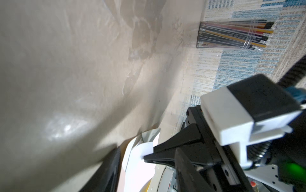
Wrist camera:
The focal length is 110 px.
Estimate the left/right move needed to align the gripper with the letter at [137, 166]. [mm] 11 mm to the left
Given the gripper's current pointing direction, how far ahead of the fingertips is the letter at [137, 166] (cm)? 2.1 cm
